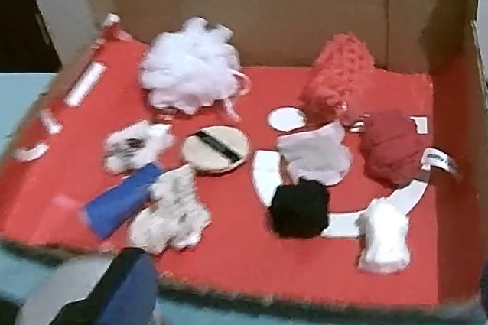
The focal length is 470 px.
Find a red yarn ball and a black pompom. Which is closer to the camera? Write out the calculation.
Red yarn ball: pixel (391, 142), depth: about 33.7 cm
Black pompom: pixel (299, 207), depth: about 29.7 cm
Compare the depths: 29.7 < 33.7
Answer: black pompom
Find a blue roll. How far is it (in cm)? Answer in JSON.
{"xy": [118, 207], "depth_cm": 32.8}
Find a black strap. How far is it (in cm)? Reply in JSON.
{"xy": [216, 147], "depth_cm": 36.3}
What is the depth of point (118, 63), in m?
0.444
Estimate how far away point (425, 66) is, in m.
0.434
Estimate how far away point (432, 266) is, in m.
0.289
